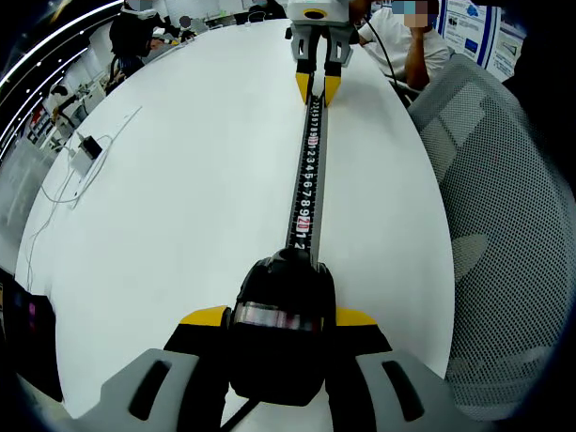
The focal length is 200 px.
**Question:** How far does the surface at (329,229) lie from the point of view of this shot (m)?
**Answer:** 0.175 meters

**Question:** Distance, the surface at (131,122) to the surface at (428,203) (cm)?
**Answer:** 57.5 centimeters

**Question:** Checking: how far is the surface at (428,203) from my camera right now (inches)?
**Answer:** 7.1 inches

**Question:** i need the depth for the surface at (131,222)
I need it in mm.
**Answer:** 189 millimeters

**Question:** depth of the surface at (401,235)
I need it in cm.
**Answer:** 16.8 centimeters

